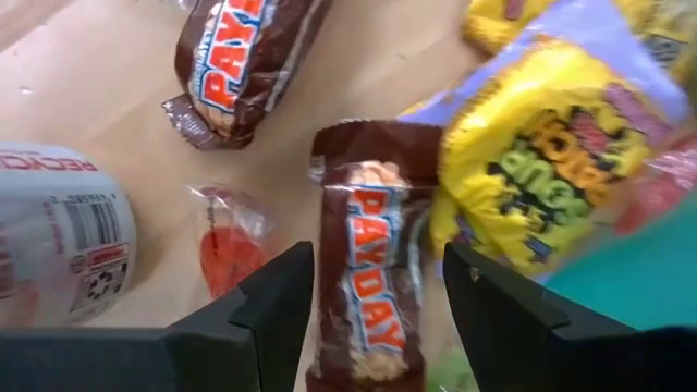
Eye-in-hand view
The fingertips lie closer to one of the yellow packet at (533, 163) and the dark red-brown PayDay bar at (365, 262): the dark red-brown PayDay bar.
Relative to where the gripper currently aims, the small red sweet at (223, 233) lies 5.4 cm left and 0.2 cm up.
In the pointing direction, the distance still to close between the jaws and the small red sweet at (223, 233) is 1.5 cm.
